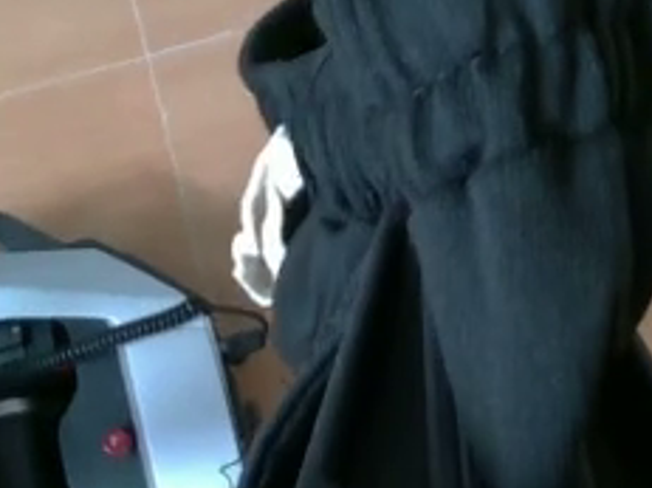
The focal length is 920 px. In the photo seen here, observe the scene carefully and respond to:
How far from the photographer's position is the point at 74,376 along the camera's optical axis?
101.5cm

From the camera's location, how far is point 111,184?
4.306 feet

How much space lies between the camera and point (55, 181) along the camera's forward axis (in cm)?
131.8

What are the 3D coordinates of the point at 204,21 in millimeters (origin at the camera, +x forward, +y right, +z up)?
(1373, -177, 332)

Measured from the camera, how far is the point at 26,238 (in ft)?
3.486

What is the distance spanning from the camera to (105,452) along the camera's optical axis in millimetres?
972

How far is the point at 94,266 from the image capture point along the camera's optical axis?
1.035m

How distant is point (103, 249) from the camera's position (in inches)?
41.38

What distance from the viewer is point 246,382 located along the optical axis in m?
1.201

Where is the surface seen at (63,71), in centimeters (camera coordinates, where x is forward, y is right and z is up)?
(136.2, -37.8, 25.1)

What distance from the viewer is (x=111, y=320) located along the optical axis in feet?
3.302

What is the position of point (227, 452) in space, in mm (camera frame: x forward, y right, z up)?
(961, -101, -217)
